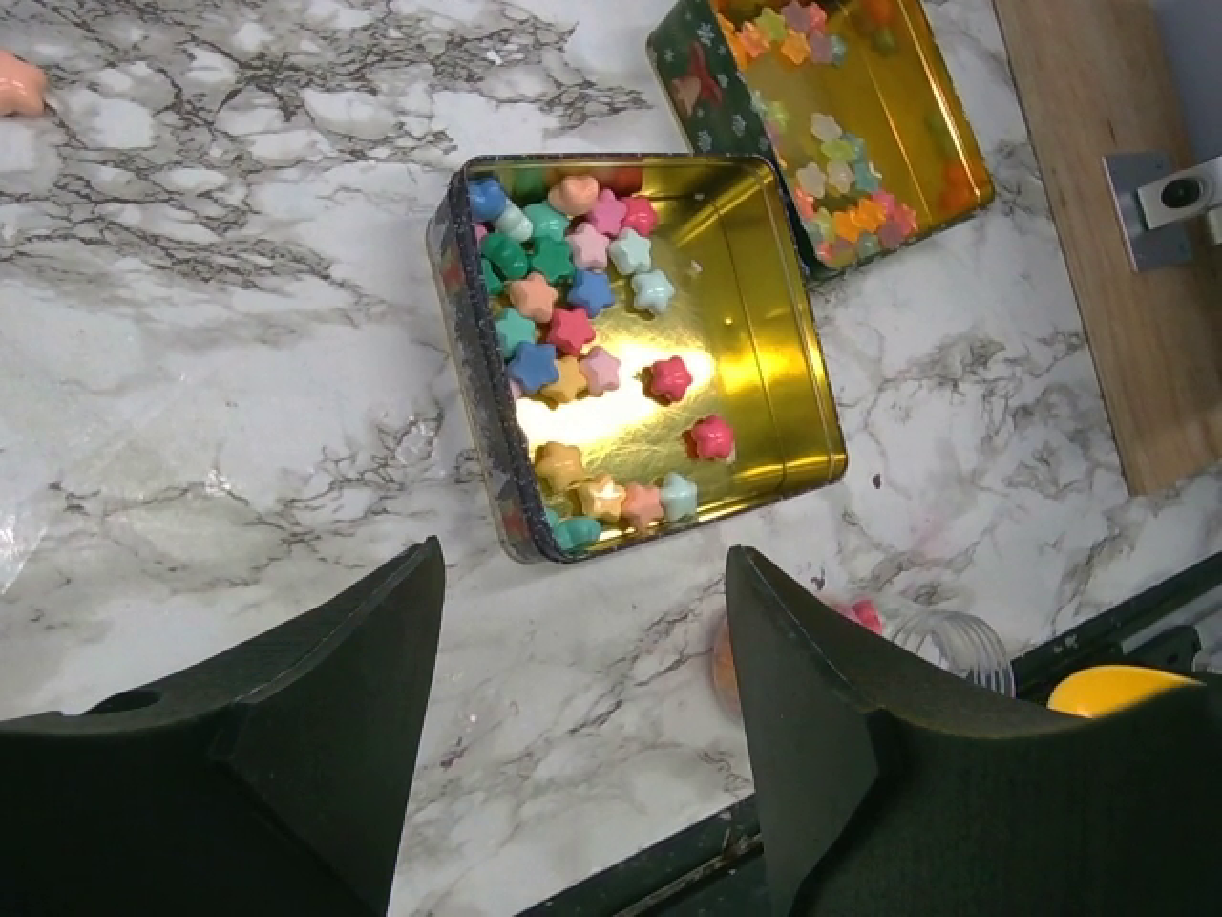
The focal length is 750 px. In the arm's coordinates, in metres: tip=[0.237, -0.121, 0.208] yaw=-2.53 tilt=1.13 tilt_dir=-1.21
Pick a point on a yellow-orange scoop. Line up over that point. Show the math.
Yellow-orange scoop: at (1104, 688)
Spot straight below the gripper: (393, 590)
Error right in the image ~ 0.191 m
Error up in the image ~ -0.035 m
Image right, in the arm's axes = (cos(yaw), sin(yaw)) = (cos(-2.53), sin(-2.53)) = (-0.819, -0.574)
Image up, in the arm's axes = (-sin(yaw), cos(yaw)) = (0.574, -0.819)
Move = error right * image right + error up * image up = 0.191 * (-0.819, -0.574) + (-0.035) * (0.574, -0.819) = (-0.177, -0.081) m
Target = tip + move = (0.237, -0.121) + (-0.177, -0.081) = (0.060, -0.202) m
Distance to move = sqrt((-0.177)**2 + (-0.081)**2) = 0.195 m
Lined up already (within 0.02 m)? 0.195 >= 0.02, so no
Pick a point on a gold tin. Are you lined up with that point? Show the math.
Gold tin: at (739, 323)
Spot straight below the gripper: (393, 590)
Error right in the image ~ 0.173 m
Error up in the image ~ 0.145 m
Image right, in the arm's axes = (cos(yaw), sin(yaw)) = (cos(-2.53), sin(-2.53)) = (-0.819, -0.574)
Image up, in the arm's axes = (-sin(yaw), cos(yaw)) = (0.574, -0.819)
Move = error right * image right + error up * image up = 0.173 * (-0.819, -0.574) + 0.145 * (0.574, -0.819) = (-0.058, -0.218) m
Target = tip + move = (0.237, -0.121) + (-0.058, -0.218) = (0.179, -0.339) m
Distance to move = sqrt((-0.058)**2 + (-0.218)**2) = 0.226 m
Lined up (within 0.02 m)? 0.226 >= 0.02, so no
